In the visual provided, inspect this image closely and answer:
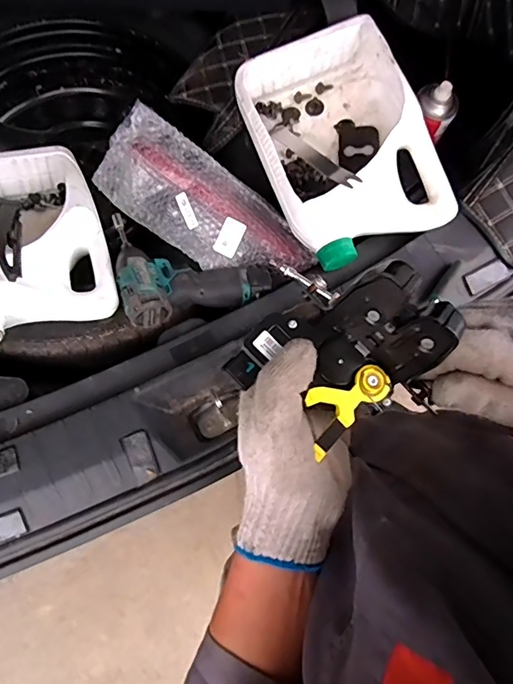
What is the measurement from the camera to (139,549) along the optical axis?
1235 mm

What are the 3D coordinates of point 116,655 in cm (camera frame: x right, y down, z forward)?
(-34.1, 76.4, 119.8)

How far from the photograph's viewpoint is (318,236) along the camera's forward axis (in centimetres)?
63.0

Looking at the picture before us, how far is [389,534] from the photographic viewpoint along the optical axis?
263mm

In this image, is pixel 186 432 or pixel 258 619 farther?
pixel 186 432

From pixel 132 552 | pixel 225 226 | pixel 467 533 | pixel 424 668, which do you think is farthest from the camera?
pixel 132 552

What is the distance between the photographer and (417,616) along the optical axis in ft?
0.684

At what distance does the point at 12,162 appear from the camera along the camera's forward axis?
0.724 metres

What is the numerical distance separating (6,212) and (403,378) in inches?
25.45

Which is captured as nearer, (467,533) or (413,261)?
(467,533)

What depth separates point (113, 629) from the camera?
120.9 cm

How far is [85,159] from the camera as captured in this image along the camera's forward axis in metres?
0.824

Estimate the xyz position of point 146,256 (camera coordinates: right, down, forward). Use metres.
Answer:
(-0.151, -0.118, 0.669)

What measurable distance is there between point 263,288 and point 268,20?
0.436 m

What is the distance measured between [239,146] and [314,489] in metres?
0.608

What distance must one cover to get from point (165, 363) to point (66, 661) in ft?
3.239

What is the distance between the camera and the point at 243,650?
0.939 feet

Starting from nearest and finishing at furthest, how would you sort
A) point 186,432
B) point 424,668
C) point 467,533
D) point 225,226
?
point 424,668, point 467,533, point 186,432, point 225,226

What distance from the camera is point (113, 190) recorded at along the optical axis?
2.356 ft

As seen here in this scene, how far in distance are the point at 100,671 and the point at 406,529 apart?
4.076 ft

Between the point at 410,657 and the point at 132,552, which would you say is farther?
the point at 132,552

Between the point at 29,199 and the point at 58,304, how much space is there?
0.870 ft

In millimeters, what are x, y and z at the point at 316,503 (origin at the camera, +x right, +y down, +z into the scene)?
(35, 94, 290)
